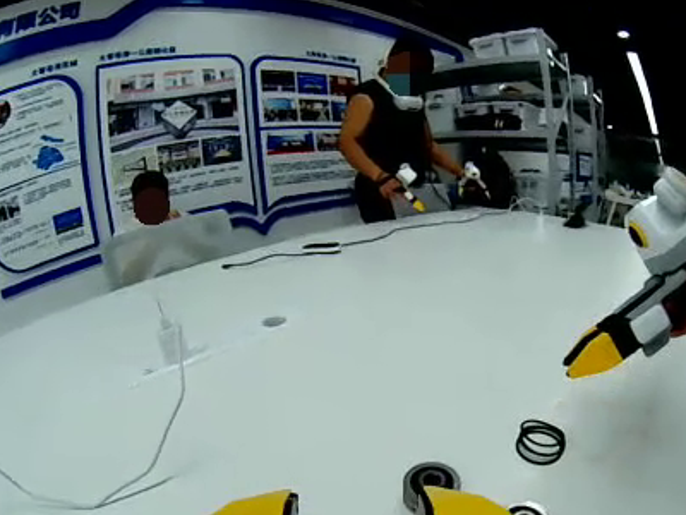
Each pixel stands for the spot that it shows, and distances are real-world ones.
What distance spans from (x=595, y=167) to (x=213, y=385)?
3.735m

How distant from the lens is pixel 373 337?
1.598 ft

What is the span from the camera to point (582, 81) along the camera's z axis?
262.2 cm

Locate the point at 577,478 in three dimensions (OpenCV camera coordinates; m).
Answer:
(0.190, 0.166, 0.205)

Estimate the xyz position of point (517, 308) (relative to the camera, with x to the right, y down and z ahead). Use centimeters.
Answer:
(28.5, 7.4, 54.3)

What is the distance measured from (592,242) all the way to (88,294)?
95.99 inches

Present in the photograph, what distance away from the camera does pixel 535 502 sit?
0.193 m

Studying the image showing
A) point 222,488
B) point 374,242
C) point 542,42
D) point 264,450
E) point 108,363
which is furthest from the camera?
point 542,42

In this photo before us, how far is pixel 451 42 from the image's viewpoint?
3438 millimetres

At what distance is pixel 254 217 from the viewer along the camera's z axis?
2419mm

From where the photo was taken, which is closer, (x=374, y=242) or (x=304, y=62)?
(x=374, y=242)

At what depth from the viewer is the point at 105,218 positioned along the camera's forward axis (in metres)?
1.758

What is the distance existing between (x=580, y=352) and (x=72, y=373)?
26.37 inches

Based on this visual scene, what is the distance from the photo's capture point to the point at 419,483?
21.1 centimetres

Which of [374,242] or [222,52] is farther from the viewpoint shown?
[222,52]

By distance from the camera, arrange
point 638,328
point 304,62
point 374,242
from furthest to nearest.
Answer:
point 304,62
point 374,242
point 638,328

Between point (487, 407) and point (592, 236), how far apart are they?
1171mm

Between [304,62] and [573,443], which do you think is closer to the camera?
[573,443]

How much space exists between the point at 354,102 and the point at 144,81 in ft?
4.173

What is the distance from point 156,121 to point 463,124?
6.920 ft

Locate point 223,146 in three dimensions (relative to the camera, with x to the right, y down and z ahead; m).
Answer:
(-0.753, -0.732, 2.176)

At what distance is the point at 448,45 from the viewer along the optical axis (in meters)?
3.421

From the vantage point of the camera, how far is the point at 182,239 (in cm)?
104.4
